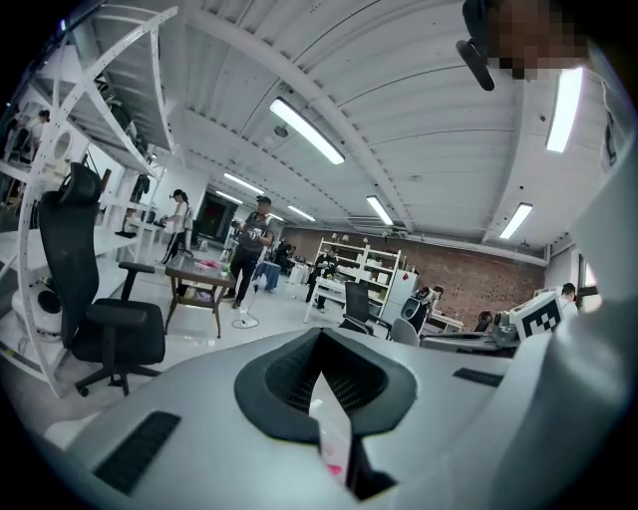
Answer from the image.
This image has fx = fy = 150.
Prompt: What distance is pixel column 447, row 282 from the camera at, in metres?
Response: Around 3.29 meters.

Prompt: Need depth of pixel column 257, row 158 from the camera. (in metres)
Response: Around 3.25 meters.

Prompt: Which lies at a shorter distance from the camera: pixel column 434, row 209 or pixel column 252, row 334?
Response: Pixel column 252, row 334.

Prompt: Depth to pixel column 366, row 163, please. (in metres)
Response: Around 2.25 meters.

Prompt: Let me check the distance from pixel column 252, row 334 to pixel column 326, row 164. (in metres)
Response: Around 3.30 meters.

